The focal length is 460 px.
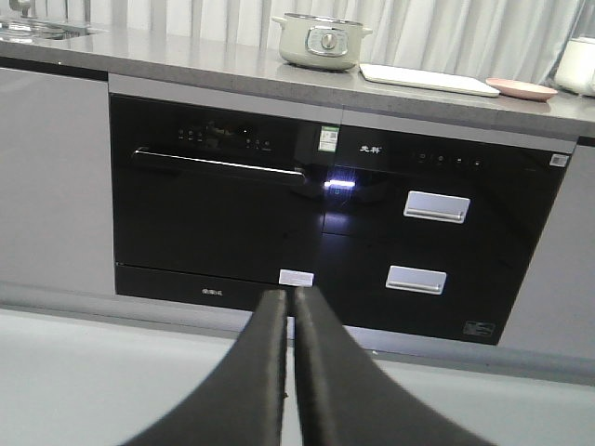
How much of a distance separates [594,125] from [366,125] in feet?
1.78

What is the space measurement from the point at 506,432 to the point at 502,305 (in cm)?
34.2

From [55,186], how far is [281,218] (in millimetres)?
616

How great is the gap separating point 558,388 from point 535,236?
1.777 feet

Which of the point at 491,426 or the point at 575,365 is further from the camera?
the point at 575,365

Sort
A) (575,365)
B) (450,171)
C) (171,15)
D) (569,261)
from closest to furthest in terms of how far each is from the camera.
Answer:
1. (450,171)
2. (569,261)
3. (575,365)
4. (171,15)

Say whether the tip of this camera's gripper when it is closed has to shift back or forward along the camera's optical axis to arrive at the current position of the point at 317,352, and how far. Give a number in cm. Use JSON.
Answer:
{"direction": "back", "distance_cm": 3.6}

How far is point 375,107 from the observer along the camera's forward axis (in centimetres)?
112.6

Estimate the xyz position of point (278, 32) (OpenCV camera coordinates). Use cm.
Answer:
(-2.9, -62.1, 167.8)

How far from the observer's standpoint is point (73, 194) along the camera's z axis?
126.1 cm

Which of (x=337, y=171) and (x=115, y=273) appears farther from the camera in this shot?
(x=115, y=273)

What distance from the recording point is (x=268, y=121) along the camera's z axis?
116.7 centimetres

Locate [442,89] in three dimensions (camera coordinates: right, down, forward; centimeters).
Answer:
(42.8, -31.4, 127.1)

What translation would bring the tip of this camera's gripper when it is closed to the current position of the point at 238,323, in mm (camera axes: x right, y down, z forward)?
(-149, 345, 1317)

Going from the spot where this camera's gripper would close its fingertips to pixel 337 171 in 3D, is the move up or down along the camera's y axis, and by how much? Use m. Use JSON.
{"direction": "up", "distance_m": 0.115}

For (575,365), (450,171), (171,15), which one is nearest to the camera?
(450,171)

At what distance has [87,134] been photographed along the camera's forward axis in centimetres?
119.1

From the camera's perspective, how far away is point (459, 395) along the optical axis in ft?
4.48

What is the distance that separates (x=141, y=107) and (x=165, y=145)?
0.362 feet

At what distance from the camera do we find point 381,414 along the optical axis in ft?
0.21

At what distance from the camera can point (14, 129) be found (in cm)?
119.3

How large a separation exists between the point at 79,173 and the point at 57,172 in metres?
0.06

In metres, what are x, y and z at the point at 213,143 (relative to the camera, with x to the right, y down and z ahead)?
(-0.189, -0.156, 1.195)

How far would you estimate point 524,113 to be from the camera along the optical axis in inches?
43.98

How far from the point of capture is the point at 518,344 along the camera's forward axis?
142.0 cm

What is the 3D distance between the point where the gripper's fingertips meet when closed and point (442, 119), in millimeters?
1115
